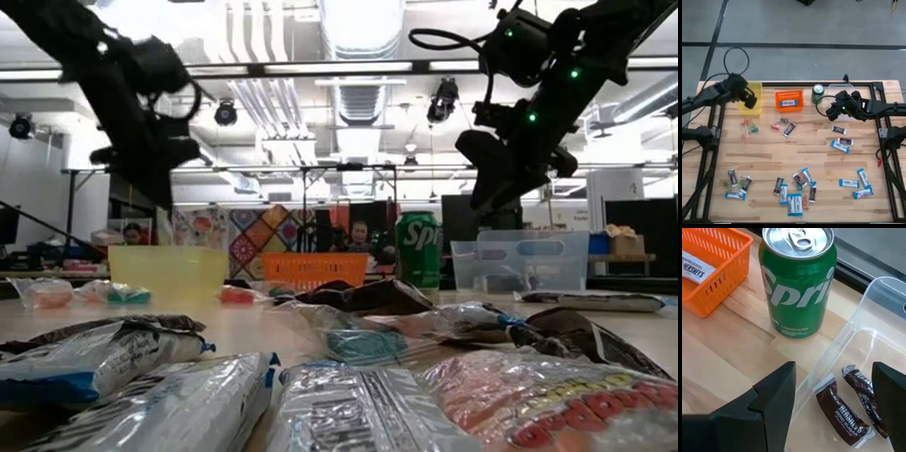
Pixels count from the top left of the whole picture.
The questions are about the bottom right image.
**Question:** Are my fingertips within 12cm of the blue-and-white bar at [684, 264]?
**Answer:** Nope

